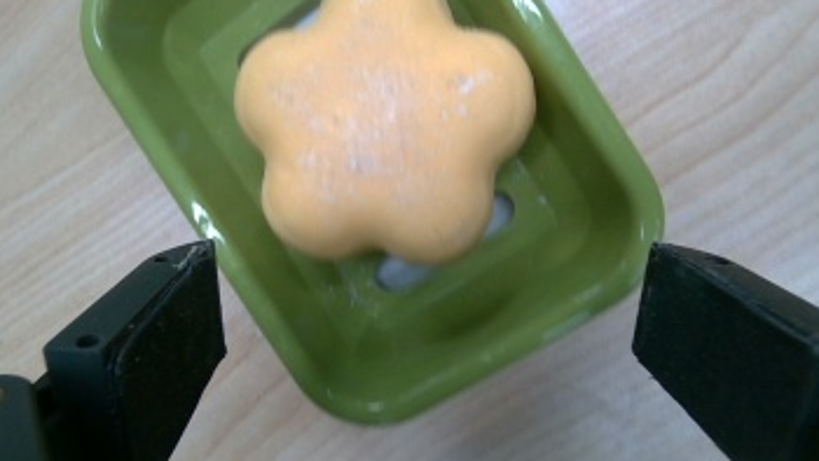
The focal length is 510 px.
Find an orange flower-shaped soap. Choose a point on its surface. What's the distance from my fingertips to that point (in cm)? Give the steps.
Where the fingertips would meet: pixel (422, 269), depth ≈ 11.2 cm
Orange flower-shaped soap: pixel (387, 108), depth ≈ 9.8 cm
Ahead = object depth - fingertip depth = 9.8 - 11.2 = -1.4 cm
Right of the fingertips ≈ -0.8 cm
Down from the fingertips ≈ -3.1 cm
Total distance = √(ahead² + right² + down²) = √((-1.4)² + (-0.8)² + (-3.1)²) = 3.5 cm
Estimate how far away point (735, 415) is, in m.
0.07
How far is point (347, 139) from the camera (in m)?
0.10
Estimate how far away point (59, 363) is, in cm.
6.3
